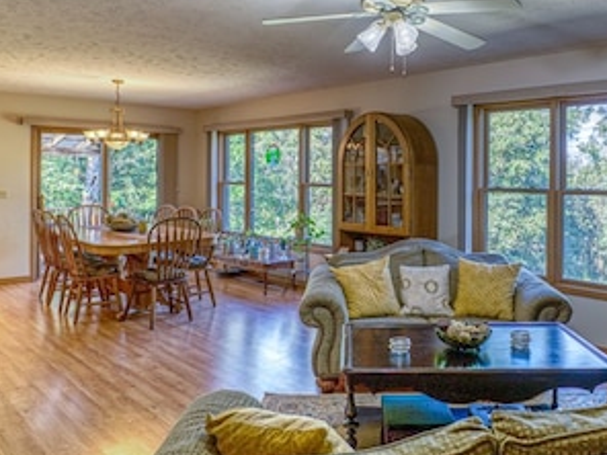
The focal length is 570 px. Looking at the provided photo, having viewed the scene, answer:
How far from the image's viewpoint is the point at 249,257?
7.36 meters

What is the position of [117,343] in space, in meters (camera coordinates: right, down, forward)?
(-1.46, 0.91, 4.96)

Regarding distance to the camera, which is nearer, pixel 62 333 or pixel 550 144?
pixel 550 144

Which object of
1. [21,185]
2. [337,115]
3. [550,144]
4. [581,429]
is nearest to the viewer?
[581,429]

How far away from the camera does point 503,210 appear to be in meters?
4.91

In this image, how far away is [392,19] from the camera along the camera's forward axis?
2.74 meters

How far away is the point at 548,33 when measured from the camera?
3.76 meters

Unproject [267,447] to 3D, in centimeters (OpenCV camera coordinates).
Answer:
(-7, 53, 146)

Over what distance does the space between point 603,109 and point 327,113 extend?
3.16m

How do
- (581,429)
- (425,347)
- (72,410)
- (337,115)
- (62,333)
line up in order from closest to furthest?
1. (581,429)
2. (425,347)
3. (72,410)
4. (62,333)
5. (337,115)

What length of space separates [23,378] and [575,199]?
424 cm

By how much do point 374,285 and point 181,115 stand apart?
564cm

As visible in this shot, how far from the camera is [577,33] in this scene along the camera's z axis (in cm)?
373

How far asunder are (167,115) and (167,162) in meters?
0.69

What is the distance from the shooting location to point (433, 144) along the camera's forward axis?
211 inches

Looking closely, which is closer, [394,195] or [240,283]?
[394,195]

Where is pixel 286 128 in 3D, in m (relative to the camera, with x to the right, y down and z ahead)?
(-0.18, -1.28, 7.25)

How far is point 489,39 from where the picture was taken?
3.98 metres

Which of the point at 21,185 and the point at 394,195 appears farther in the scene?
the point at 21,185

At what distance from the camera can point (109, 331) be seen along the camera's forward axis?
5.35 m

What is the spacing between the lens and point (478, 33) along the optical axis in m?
3.82

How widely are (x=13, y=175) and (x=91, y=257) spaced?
2276 millimetres

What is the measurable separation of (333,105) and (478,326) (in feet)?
13.6
